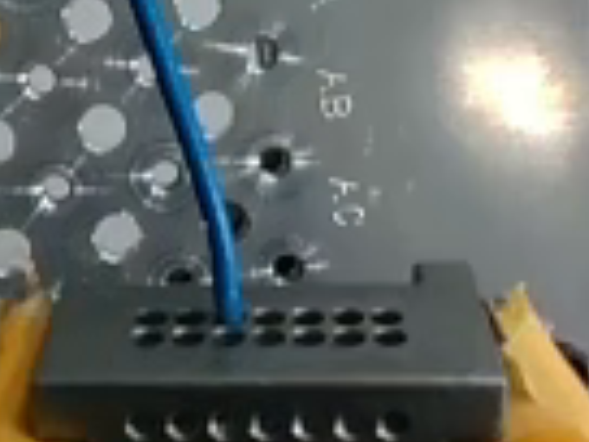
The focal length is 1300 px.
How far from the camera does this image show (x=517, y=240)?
24.5cm

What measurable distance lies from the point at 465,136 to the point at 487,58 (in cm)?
1.5

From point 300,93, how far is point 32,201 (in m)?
0.05

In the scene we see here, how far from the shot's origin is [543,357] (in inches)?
4.94

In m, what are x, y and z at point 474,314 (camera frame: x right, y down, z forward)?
(0.017, 0.009, 0.122)

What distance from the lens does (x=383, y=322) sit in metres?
0.12

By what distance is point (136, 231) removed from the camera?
235 mm

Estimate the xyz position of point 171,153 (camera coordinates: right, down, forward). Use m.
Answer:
(-0.022, -0.012, 0.233)

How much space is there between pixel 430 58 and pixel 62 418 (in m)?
0.14

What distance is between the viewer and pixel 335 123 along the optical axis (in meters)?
0.24

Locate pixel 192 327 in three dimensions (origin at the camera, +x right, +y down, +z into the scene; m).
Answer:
(-0.009, 0.010, 0.119)

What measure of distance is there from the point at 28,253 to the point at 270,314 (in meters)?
0.12

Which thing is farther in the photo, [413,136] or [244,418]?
[413,136]

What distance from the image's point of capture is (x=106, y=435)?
11.3 cm

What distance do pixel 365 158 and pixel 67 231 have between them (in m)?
0.06

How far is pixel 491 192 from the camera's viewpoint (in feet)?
0.80

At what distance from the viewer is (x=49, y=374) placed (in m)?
0.11

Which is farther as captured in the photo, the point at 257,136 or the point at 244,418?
the point at 257,136

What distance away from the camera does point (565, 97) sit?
242 mm

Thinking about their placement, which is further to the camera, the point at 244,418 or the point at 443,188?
the point at 443,188

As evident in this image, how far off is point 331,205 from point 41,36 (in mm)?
61
